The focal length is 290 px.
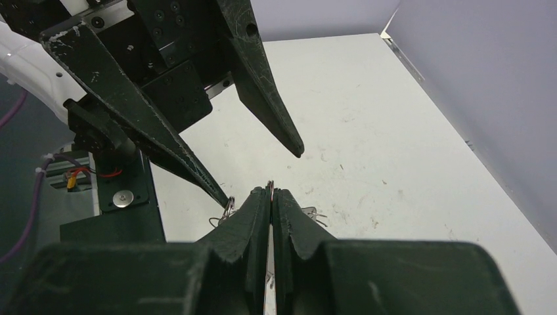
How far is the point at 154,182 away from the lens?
47.6 cm

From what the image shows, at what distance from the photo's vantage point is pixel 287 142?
0.183 metres

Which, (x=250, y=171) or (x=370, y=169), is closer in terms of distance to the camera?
(x=250, y=171)

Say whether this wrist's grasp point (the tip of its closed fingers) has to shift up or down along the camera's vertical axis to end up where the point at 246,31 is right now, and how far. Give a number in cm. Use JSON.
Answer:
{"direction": "up", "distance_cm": 9.0}

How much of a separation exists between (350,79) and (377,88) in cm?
7.4

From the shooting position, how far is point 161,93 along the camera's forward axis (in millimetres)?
171

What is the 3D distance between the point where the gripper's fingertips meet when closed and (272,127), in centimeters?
5.6

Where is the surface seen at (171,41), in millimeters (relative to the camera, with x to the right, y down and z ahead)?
(-59, -65, 159)

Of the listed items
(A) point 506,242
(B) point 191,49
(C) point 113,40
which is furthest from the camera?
(A) point 506,242

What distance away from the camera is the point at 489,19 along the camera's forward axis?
61.9 cm

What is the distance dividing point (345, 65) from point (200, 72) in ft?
2.094

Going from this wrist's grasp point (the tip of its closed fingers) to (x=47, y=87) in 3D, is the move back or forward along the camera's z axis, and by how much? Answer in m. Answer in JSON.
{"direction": "forward", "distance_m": 0.193}

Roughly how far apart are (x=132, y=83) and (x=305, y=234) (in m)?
0.114

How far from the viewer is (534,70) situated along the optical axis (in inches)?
22.27

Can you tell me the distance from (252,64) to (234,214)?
3.93 inches

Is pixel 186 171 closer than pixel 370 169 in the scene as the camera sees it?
Yes

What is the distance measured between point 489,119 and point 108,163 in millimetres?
807

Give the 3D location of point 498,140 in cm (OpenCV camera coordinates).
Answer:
(52.0, -4.0, 66.0)

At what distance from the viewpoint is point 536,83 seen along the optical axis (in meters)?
0.568

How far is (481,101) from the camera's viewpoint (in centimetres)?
67.5

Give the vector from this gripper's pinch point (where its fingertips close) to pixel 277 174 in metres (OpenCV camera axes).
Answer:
(0.005, 0.015, 0.383)

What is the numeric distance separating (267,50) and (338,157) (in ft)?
1.104

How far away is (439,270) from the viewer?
3.2cm

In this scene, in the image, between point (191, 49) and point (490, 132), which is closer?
point (191, 49)

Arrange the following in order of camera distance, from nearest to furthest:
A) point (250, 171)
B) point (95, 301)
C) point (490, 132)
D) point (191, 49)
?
point (95, 301), point (191, 49), point (250, 171), point (490, 132)

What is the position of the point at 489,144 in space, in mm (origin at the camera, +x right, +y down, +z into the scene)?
(515, -30, 681)

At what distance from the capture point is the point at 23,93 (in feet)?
1.669
